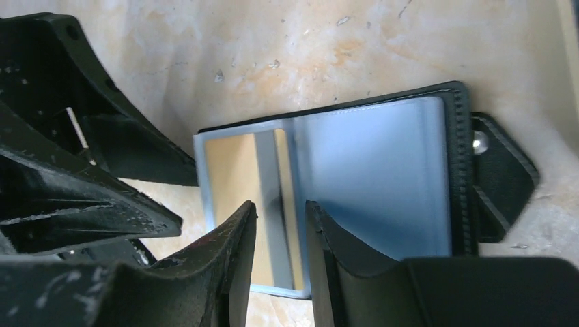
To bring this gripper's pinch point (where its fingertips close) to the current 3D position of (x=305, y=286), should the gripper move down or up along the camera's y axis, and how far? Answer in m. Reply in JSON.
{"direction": "down", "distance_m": 0.045}

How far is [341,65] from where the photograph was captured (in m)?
0.143

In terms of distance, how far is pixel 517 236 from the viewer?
113 millimetres

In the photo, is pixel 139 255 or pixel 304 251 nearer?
pixel 304 251

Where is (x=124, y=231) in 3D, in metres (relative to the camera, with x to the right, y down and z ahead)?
(-0.089, 0.036, 0.158)

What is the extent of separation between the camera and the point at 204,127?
0.653 feet

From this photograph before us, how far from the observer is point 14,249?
14.4 centimetres

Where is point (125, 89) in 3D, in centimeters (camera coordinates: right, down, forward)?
(-13.7, -6.3, 24.4)

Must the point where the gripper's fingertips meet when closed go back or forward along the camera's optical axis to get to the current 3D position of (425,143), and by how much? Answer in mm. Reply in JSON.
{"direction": "back", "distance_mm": 30}

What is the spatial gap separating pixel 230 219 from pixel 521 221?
11.2 cm

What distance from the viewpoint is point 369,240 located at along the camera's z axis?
13.7cm

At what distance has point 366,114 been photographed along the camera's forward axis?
0.432 feet

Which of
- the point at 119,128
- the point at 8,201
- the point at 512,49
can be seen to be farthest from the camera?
the point at 119,128

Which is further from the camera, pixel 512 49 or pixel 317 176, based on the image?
pixel 317 176

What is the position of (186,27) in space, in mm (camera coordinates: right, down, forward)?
(-70, -93, 197)

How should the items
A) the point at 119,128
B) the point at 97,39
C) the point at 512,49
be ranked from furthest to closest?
the point at 97,39 > the point at 119,128 > the point at 512,49

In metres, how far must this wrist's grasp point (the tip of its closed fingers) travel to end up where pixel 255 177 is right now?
0.025

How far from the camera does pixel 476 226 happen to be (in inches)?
4.54

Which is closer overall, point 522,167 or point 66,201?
point 522,167

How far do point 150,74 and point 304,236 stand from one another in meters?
0.171

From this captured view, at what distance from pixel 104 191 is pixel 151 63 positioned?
0.405ft

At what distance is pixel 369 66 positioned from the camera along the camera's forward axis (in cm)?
13.6

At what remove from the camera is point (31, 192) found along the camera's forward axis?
14.3 cm

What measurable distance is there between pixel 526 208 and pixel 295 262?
10.5 centimetres

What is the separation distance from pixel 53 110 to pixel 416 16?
0.195m

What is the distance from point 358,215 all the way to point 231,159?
77 millimetres

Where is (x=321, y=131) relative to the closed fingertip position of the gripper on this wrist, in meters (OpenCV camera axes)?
(0.020, -0.037, -0.004)
